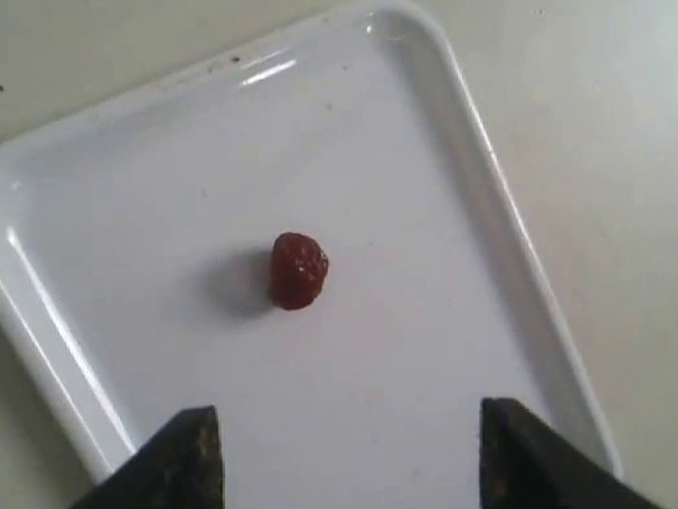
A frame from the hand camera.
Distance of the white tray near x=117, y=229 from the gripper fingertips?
14.0 cm
